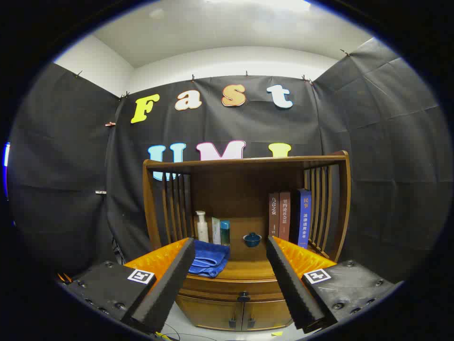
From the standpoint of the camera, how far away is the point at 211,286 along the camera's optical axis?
326 mm

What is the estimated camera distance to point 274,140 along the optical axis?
1064 mm

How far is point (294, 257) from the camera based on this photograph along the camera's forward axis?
92 millimetres

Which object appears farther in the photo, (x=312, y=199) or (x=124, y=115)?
(x=124, y=115)

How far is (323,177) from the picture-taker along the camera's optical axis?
1.549ft

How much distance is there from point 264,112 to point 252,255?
1087 mm

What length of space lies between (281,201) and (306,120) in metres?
0.912

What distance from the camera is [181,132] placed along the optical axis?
114.8 centimetres

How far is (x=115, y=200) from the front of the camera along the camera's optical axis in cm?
106.8

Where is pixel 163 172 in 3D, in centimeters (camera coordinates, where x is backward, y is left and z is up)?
(-50.9, 22.0, -0.9)

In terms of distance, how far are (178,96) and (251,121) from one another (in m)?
0.720

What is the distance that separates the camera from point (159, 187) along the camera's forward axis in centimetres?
104.5

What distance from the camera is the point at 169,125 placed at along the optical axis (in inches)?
45.95

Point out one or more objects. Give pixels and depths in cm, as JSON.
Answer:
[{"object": "small dark blue lidded pot", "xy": [252, 240], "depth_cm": 55.3}, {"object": "teal-capped bottle", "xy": [224, 232], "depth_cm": 58.4}, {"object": "white bottle", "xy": [202, 226], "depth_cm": 59.4}, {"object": "folded blue towel", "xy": [208, 258], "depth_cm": 39.1}, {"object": "drawer", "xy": [232, 286], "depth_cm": 31.6}]

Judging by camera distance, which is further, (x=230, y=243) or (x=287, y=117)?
(x=287, y=117)

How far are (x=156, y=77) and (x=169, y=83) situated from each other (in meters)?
0.356

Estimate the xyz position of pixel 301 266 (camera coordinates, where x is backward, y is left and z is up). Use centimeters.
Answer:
(-7.6, -5.0, -7.4)

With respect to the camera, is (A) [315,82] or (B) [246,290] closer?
(B) [246,290]
